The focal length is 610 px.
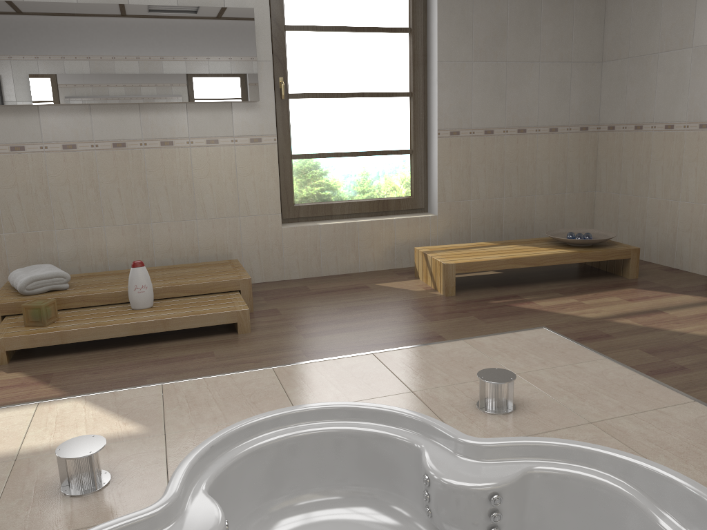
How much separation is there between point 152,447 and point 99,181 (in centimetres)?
244

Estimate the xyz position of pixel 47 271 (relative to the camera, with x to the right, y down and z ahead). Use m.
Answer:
(-1.77, 0.04, 3.55)

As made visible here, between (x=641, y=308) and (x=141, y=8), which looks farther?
(x=141, y=8)

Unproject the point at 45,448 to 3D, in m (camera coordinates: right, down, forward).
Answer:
(-1.11, 0.66, 2.20)

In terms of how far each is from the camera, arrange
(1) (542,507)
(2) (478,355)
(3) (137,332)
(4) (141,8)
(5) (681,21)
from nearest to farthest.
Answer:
(1) (542,507) → (2) (478,355) → (3) (137,332) → (4) (141,8) → (5) (681,21)

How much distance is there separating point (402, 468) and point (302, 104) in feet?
9.99

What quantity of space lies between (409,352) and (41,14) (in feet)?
9.81

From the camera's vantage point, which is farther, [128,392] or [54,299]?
[54,299]

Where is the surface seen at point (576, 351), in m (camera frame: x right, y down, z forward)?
(1.08, 0.42, 2.97)

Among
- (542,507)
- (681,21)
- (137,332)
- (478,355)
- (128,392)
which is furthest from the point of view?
(681,21)

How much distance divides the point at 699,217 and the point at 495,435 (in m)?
3.04

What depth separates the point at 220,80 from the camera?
13.5 feet

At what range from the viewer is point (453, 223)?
4951 millimetres

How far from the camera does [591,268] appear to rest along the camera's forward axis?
15.3 ft

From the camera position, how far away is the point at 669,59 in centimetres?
445

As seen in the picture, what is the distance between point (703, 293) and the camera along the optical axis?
390 cm

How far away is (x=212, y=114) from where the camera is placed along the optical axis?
421 cm

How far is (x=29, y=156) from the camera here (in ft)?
12.8

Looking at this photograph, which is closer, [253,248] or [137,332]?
[137,332]

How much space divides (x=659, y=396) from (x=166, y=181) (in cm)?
325

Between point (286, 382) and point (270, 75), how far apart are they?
243 cm

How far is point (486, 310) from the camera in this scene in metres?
3.68

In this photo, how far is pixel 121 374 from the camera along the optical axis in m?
2.87
